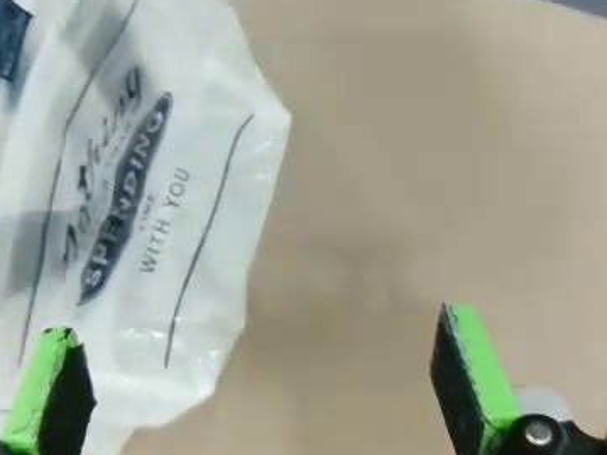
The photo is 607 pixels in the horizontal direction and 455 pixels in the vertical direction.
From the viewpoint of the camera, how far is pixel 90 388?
0.13 metres

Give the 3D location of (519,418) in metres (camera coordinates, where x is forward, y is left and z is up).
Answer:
(0.098, -0.037, -0.033)

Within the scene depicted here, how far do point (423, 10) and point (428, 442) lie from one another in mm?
364

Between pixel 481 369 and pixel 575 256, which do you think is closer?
pixel 481 369

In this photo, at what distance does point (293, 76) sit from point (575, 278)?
29.1cm

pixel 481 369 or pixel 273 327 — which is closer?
pixel 481 369

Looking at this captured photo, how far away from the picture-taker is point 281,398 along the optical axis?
18.56 inches

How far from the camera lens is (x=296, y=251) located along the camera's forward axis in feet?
1.61

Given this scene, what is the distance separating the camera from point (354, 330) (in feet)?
1.55

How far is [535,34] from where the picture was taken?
49.7cm

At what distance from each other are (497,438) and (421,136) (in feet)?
1.37

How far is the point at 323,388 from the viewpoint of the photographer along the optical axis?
469 millimetres

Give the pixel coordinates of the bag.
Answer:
[82, 163]

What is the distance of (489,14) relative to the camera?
0.51m

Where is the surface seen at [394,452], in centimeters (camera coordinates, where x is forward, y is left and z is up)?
(45.5, -7.2, -17.6)

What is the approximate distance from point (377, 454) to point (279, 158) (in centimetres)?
24.9

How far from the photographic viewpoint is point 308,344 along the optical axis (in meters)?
0.48
